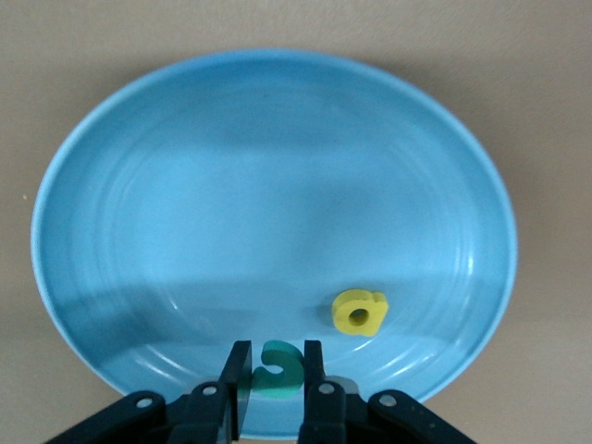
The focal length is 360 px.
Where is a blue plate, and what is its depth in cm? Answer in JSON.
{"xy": [184, 184], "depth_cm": 15.0}
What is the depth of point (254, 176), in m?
0.15
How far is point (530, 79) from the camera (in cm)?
13.4
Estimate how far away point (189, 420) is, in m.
0.10
